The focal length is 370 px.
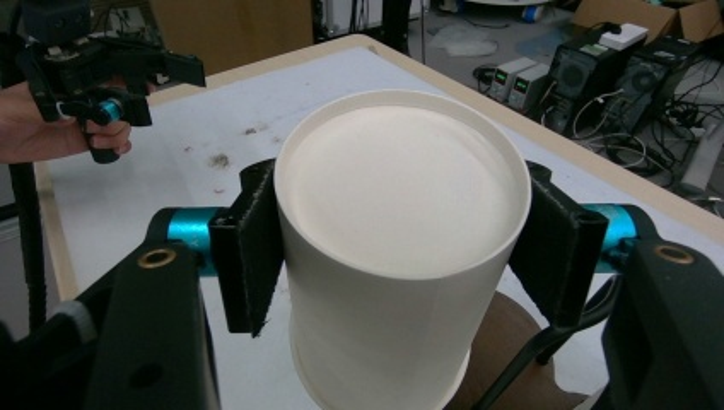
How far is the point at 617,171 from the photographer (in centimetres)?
44.4

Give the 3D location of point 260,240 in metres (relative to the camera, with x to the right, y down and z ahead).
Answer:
(-0.023, 0.008, 0.083)

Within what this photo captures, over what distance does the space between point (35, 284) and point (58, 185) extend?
110mm

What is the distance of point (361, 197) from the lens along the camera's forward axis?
8.3cm

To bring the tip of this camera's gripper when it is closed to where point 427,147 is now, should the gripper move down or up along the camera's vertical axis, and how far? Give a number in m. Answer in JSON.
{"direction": "up", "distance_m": 0.021}

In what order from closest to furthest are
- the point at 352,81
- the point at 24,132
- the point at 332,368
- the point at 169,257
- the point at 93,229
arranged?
the point at 169,257 → the point at 332,368 → the point at 24,132 → the point at 93,229 → the point at 352,81

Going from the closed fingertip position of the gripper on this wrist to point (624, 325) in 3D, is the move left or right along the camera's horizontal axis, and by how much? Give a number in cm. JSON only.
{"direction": "right", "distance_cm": 4.1}

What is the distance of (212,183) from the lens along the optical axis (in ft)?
1.361

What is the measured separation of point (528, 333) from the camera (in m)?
0.282

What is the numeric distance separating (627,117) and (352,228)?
185.0 cm

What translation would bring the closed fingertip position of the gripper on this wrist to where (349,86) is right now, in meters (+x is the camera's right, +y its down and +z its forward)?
(-0.028, -0.189, 0.460)

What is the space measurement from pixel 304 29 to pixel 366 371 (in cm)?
210.1

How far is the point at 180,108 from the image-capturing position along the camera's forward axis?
0.525 m

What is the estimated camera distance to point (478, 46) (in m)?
2.263

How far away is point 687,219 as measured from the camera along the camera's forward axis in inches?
15.00

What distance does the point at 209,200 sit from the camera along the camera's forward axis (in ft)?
1.295

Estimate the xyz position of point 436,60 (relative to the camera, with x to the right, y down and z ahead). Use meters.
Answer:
(0.428, -0.824, 2.123)

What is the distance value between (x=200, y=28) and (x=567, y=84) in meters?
1.586

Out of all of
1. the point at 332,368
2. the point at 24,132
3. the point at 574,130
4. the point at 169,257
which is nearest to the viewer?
the point at 169,257

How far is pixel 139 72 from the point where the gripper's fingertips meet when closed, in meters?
0.334

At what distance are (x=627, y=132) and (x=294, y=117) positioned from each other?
1.600m

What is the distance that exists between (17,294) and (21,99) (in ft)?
3.495

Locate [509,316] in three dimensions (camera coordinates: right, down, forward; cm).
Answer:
(11.7, 8.9, 29.2)

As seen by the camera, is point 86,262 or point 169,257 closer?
point 169,257

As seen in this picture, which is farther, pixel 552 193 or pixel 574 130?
pixel 574 130

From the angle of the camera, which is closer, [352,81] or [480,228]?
[480,228]

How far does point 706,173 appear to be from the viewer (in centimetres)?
135.0
